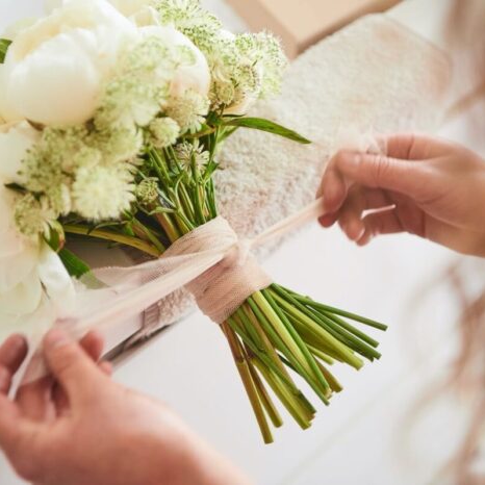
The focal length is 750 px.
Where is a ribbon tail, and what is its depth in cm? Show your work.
Location: (123, 299)
Edge pixels: (17, 382), (223, 253)
Apparent size = sqrt((223 - 17)^2 + (382 - 253)^2) = 243 px
Real size ≈ 17.5 cm
Depth = focal length * real size / apparent size = 750 * 17.5 / 243 = 54.0 cm
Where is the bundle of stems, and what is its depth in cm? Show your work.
Location: (263, 312)
Edge pixels: (148, 150), (326, 403)
Apparent size = sqrt((326 - 148)^2 + (403 - 150)^2) = 309 px
Real size ≈ 24.4 cm
Depth = focal length * real size / apparent size = 750 * 24.4 / 309 = 59.2 cm
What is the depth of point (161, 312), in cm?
65.7
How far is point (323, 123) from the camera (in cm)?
77.8
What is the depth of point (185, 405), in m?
0.771
